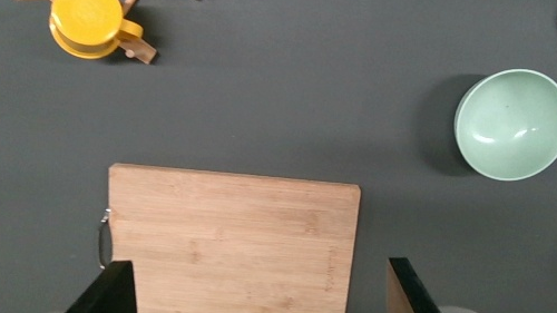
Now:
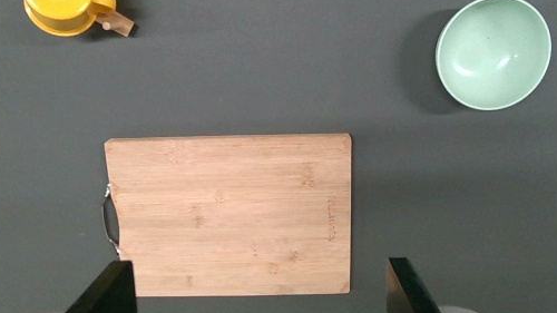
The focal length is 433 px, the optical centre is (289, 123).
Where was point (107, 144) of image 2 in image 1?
[112, 168]
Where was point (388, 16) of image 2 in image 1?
[411, 74]
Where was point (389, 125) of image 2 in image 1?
[399, 181]
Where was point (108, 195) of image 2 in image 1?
[106, 220]
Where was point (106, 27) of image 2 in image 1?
[129, 54]
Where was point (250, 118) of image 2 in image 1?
[260, 159]
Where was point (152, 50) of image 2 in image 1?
[170, 80]
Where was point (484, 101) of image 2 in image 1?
[497, 170]
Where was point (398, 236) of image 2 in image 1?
hidden
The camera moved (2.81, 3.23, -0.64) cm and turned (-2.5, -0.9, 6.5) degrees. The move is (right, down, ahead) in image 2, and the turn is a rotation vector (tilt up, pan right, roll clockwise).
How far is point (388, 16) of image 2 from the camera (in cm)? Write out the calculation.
Match in image 1: (411, 74)
Lens distortion: small
Corrected for the turn = (411, 74) rotated by (2.5, 0.9, -6.5) degrees = (412, 40)
Shift in x = 412 − 388 = 24 px
Pixels from centre = 412 − 289 = 123 px
Depth = (focal length × move right − pixels from centre × move ahead) ÷ shift = (433 × 2.81 − 123 × (-0.64)) ÷ 24 = (1216.73 − (-78.72)) ÷ 24 = 1295.45 ÷ 24 = 54.0 cm
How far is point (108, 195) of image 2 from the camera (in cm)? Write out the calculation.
Match in image 1: (106, 220)
Lens distortion: small
Corrected for the turn = (106, 220) rotated by (2.5, 0.9, -6.5) degrees = (127, 219)
Shift in y = 219 − 195 = 24 px
Pixels from centre = 219 − 123 = 96 px
Depth = (focal length × move down − pixels from centre × move ahead) ÷ shift = (433 × 3.23 − 96 × (-0.64)) ÷ 24 = (1398.59 − (-61.44)) ÷ 24 = 1460.03 ÷ 24 = 60.8 cm
